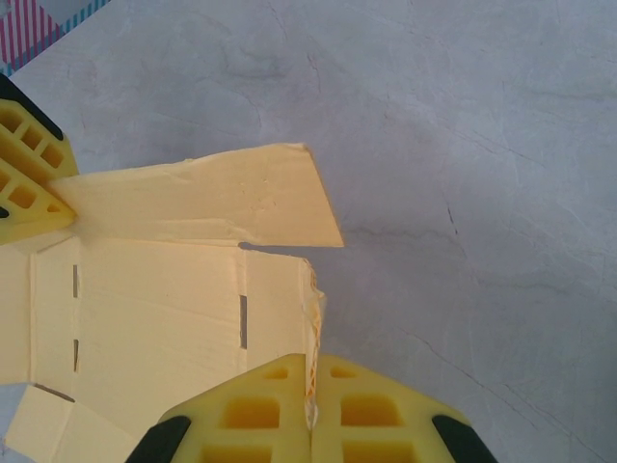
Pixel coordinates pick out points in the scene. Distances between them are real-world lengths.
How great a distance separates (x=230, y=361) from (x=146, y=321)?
60 mm

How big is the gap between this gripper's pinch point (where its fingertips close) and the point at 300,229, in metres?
0.047

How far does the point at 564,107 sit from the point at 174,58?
0.343 m

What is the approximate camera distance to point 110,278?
20.2 cm

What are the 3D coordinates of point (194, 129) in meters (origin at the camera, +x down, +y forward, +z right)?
(-0.088, 0.321, -0.093)

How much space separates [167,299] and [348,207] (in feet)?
0.406

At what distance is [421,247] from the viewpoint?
0.218 meters

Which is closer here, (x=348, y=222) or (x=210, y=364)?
(x=210, y=364)

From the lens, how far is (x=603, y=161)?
21.1cm

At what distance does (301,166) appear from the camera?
0.345 ft

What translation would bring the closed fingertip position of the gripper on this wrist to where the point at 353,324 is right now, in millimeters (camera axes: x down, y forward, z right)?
(16, 116, 26)

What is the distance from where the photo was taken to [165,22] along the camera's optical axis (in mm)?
419

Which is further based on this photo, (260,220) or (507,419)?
(507,419)

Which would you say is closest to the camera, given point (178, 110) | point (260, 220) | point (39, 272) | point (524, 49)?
point (260, 220)

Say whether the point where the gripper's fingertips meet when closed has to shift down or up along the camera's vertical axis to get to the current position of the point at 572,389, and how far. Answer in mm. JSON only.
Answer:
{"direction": "down", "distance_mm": 35}

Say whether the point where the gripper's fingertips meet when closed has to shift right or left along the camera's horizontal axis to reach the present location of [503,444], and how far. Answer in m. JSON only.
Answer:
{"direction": "right", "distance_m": 0.087}

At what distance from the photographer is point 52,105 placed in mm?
404

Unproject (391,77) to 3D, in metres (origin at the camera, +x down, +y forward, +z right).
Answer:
(-0.117, 0.286, 0.067)

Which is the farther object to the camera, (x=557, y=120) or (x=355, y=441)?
(x=557, y=120)

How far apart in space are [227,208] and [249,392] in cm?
7.4

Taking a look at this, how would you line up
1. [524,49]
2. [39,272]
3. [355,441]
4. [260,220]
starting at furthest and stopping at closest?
[524,49]
[39,272]
[260,220]
[355,441]

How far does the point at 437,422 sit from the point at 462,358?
5.57 inches

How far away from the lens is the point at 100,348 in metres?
0.209

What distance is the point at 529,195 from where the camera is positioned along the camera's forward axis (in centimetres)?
21.4

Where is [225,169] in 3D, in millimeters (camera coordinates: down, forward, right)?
(-20, 118, -25)

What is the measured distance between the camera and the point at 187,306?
168 mm
